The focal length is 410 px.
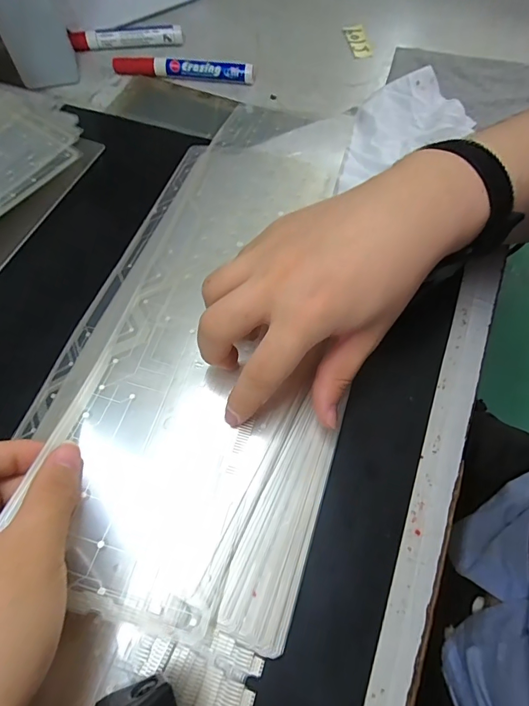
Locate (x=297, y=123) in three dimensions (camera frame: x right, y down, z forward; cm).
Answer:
(3.1, -21.4, 37.8)

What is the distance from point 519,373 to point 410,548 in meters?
1.328

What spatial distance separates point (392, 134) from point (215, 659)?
1.349 feet

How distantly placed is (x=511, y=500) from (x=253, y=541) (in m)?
0.316

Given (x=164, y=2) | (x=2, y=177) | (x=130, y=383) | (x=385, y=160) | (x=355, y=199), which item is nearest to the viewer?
(x=355, y=199)

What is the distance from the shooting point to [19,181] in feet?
0.951

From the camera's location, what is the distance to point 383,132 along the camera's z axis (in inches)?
14.44

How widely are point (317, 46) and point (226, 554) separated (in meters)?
0.494

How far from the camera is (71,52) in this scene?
409 millimetres

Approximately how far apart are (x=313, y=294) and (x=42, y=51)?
39.3cm

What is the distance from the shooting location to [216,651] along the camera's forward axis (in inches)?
7.69

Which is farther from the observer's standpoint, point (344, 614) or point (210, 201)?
point (210, 201)

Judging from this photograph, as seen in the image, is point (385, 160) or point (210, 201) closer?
point (210, 201)

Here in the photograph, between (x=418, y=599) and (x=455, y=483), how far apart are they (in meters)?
0.066

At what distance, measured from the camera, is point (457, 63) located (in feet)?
1.353

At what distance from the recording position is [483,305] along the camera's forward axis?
29.4 centimetres

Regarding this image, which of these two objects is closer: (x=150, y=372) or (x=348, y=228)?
(x=348, y=228)

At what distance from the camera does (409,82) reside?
14.88 inches

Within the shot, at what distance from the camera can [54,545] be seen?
0.559ft

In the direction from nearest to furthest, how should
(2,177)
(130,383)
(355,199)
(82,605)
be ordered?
1. (82,605)
2. (355,199)
3. (130,383)
4. (2,177)

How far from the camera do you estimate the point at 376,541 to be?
22.2cm

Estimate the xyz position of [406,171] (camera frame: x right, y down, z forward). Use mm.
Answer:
(75, -96, 215)

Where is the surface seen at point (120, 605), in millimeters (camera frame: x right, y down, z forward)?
(-68, 119, 192)
